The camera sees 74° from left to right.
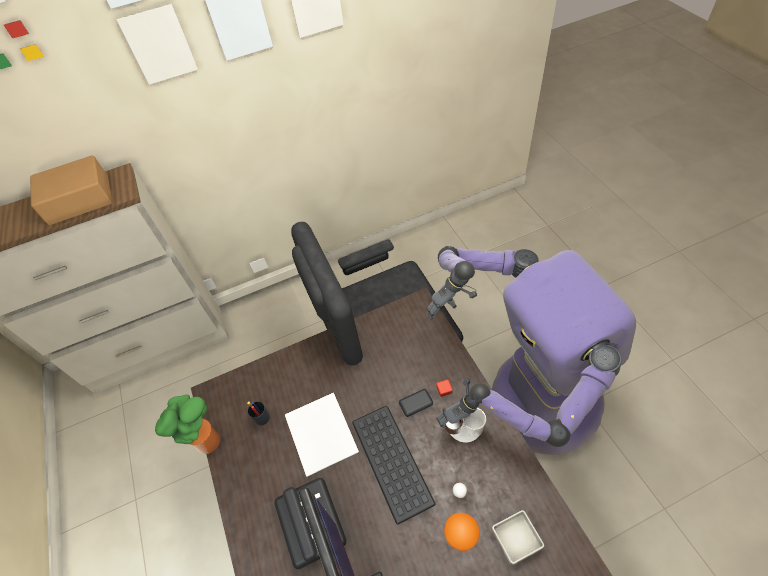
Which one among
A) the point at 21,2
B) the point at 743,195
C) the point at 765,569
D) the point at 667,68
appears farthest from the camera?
the point at 667,68

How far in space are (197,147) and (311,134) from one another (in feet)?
1.958

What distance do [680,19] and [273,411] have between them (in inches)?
215.86

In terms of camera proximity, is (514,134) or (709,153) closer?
(514,134)

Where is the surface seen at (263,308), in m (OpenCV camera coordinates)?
(-0.799, 0.136, 3.362)

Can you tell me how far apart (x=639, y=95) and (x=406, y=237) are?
8.281 ft

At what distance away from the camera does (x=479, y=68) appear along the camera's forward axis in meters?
2.905

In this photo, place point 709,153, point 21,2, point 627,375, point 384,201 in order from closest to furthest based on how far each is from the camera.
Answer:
point 21,2
point 627,375
point 384,201
point 709,153

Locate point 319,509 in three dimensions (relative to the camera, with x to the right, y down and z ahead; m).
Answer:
(-0.170, 0.583, 1.333)

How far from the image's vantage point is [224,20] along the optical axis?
2.144 m

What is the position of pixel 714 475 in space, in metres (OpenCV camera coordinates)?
(1.640, 0.931, 2.516)

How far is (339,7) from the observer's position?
230.6cm

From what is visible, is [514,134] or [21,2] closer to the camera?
[21,2]

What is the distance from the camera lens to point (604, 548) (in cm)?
237.0

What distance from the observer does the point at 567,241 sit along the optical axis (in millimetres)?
3477

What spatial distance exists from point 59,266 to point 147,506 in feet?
4.328

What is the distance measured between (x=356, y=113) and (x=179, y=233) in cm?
119.8

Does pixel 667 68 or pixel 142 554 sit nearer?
pixel 142 554

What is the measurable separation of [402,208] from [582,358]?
1.919 meters

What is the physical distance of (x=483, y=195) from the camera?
3743 millimetres

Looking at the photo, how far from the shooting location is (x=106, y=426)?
295.6cm

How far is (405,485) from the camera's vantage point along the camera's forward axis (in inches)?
73.82

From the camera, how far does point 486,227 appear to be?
3617 millimetres
